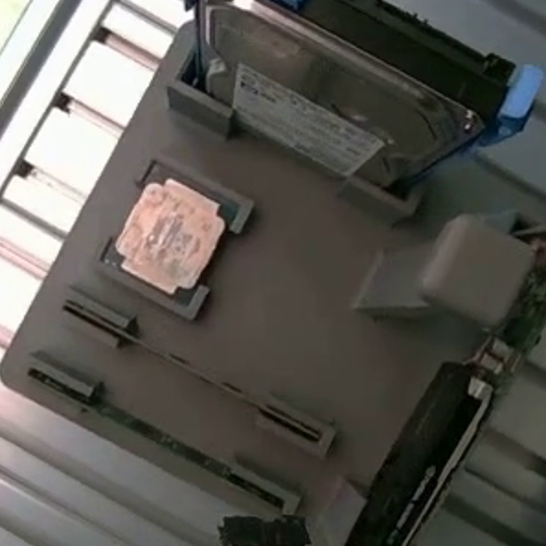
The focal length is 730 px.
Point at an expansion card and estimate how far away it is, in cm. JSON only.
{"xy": [431, 442], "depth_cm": 29.4}
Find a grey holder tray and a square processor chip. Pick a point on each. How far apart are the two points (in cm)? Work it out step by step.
Grey holder tray: pixel (285, 315), depth ≈ 36.2 cm
Square processor chip: pixel (170, 236), depth ≈ 34.8 cm
Offset across the image ≈ 6.8 cm
Depth offset = 36.2 − 34.8 = 1.4 cm
Total distance = √(offset across the image² + depth offset²) = √(6.8² + 1.4²) = 6.9 cm
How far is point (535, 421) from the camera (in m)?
0.374
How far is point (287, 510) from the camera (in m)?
0.341
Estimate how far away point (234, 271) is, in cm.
36.1
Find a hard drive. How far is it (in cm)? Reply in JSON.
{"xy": [329, 83], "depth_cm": 24.1}
